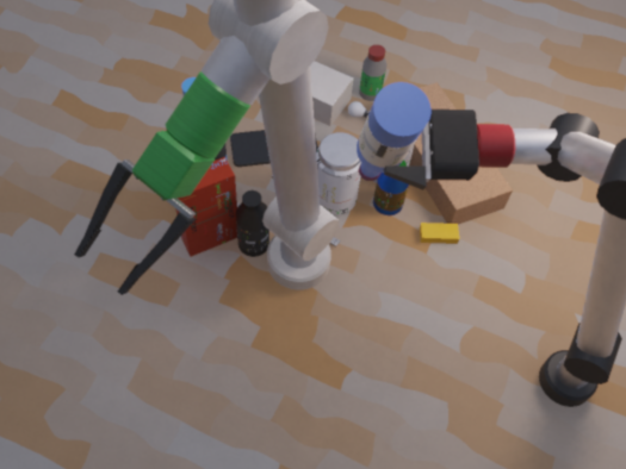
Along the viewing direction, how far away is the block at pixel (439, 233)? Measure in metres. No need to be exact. roughly 1.2 m
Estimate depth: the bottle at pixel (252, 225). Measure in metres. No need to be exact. roughly 1.1 m
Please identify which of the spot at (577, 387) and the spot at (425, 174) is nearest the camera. the spot at (425, 174)
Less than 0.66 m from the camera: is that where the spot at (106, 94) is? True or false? false
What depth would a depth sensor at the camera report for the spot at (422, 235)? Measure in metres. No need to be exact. roughly 1.2 m
